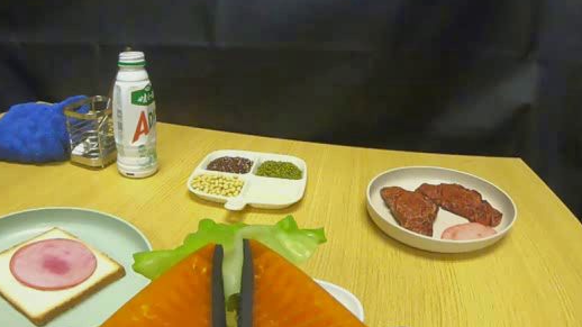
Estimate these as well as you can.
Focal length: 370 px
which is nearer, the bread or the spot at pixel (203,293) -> the spot at pixel (203,293)
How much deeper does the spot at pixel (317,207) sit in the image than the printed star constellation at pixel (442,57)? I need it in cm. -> not in view
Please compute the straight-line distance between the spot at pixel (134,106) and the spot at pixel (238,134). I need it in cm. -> around 29.8 centimetres
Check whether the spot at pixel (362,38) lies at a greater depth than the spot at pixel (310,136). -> no
